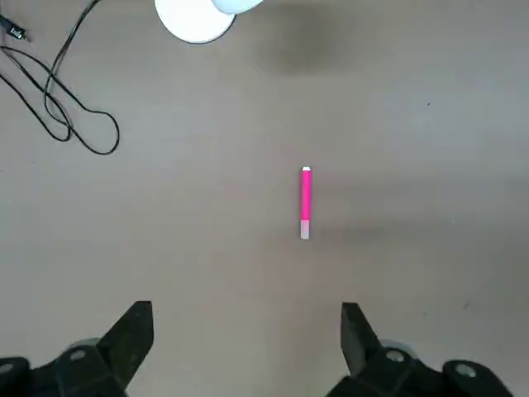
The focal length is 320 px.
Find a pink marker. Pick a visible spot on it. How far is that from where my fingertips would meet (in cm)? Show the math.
Where the fingertips would meet: at (249, 307), depth ~ 15.6 cm
Pink marker: at (305, 203), depth ~ 58.7 cm
Ahead = object depth - fingertip depth = 58.7 - 15.6 = 43.1 cm
Right of the fingertips ~ 8.0 cm
Down from the fingertips ~ -4.9 cm
Straight-line distance = sqrt(ahead**2 + right**2 + down**2) = sqrt(43.1**2 + 8.0**2 + (-4.9)**2) = 44.1 cm
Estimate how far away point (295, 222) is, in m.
0.603
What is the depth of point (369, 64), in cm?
56.0
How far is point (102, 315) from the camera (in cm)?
63.2
